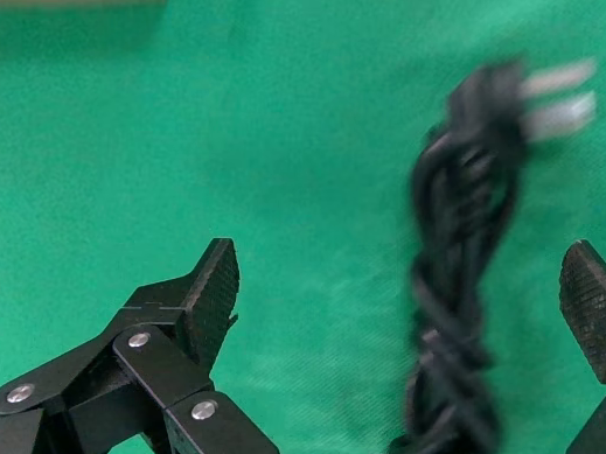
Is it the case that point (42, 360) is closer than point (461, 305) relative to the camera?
No

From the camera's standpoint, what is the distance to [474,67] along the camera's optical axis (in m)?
0.185

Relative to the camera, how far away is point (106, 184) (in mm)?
233

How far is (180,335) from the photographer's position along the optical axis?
0.395 feet

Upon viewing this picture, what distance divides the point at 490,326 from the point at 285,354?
0.085 m

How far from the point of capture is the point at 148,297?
0.130 meters

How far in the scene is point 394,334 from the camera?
7.89 inches

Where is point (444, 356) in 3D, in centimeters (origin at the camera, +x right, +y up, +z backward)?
(5.3, -4.8, -18.3)

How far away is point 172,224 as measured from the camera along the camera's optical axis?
0.226 metres

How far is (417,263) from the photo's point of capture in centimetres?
19.0

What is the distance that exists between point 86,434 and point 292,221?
0.397ft

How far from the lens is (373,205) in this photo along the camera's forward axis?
0.657 feet

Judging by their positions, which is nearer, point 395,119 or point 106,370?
point 106,370

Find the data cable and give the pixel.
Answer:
[457,281]

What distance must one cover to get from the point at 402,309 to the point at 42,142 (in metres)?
0.174

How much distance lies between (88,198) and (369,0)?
14.7cm

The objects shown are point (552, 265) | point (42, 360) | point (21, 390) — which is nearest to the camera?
point (21, 390)

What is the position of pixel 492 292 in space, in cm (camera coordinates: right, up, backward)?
(7.3, -2.5, -18.9)
